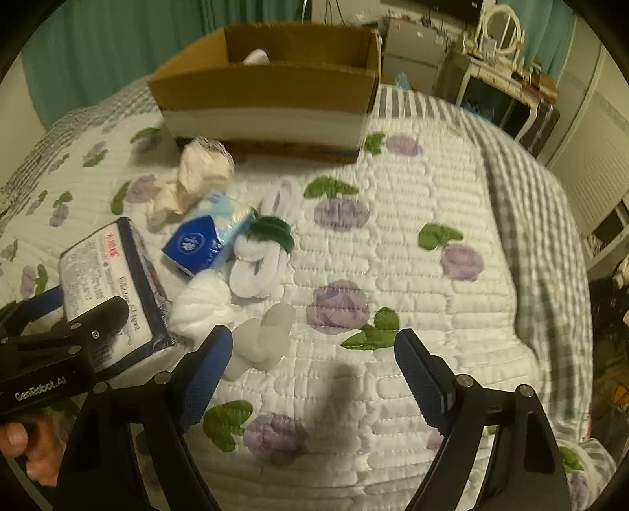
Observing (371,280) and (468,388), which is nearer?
(468,388)

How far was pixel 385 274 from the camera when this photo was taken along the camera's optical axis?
7.34 inches

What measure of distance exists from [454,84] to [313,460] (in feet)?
7.235

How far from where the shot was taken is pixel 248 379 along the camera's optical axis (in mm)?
141

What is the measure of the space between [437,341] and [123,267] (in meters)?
0.236

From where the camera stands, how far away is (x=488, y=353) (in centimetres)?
14.3

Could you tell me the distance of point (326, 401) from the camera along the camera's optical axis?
13.2 cm

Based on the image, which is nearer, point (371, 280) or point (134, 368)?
point (134, 368)

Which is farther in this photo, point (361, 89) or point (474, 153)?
point (474, 153)

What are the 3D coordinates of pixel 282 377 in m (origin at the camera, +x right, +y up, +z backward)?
(-0.020, -0.073, -0.144)

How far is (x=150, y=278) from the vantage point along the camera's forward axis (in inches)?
5.75

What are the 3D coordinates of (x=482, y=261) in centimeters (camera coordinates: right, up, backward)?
(15.6, 0.2, -18.6)

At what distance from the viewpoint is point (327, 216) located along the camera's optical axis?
213 mm

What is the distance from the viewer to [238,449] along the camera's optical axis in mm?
121

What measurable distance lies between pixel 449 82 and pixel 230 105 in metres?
2.100

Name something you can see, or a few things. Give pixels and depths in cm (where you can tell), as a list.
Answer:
- green bow (272, 228): 17.7 cm
- flowered quilt (413, 275): 18.5 cm
- small blue tissue packet (205, 239): 17.7 cm
- open cardboard box (267, 86): 15.8 cm
- mirror (499, 31)

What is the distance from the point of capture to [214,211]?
0.613 feet

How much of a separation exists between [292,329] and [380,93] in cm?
36.5
